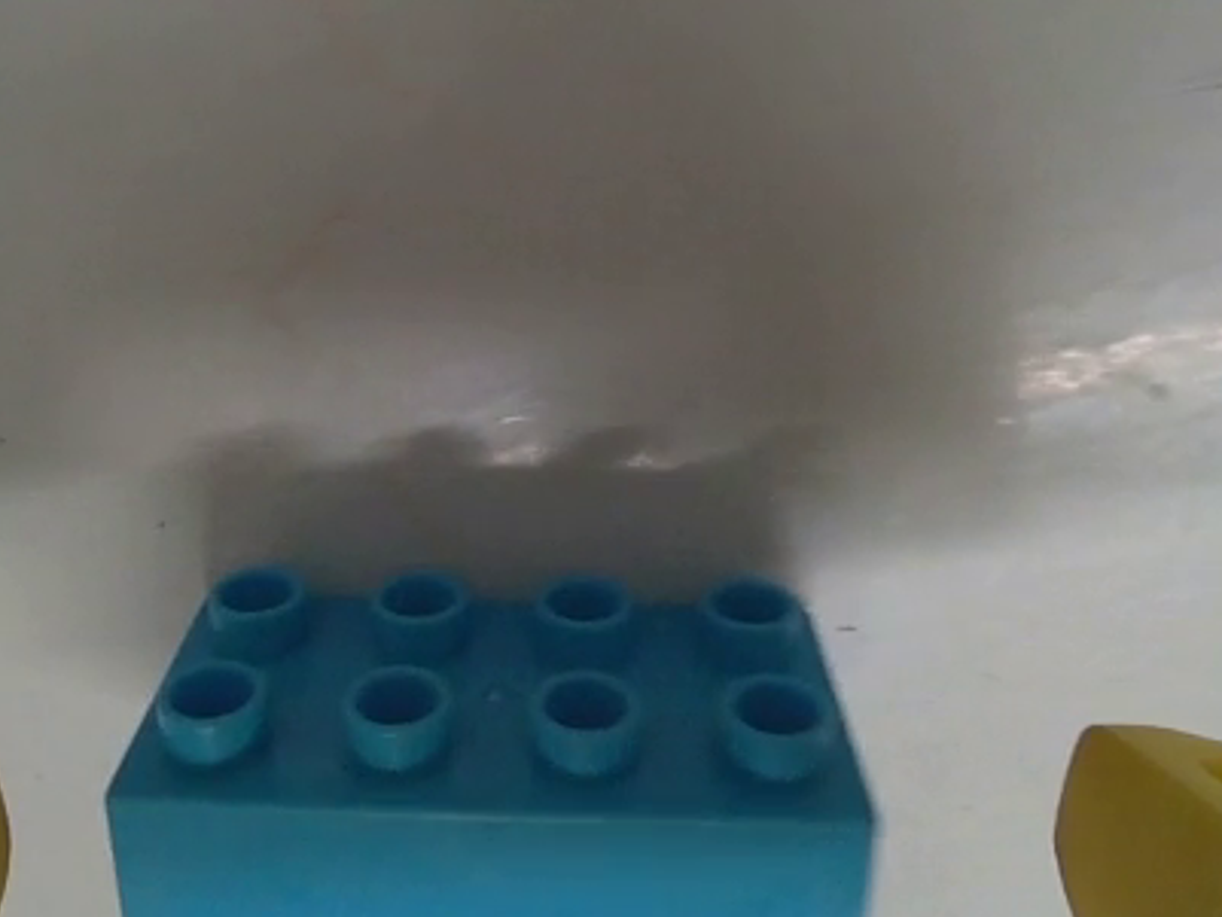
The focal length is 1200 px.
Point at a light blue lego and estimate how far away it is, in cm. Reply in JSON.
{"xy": [492, 790], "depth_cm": 9.8}
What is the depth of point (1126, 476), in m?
0.117
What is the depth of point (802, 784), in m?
0.098
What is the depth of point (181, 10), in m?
0.105
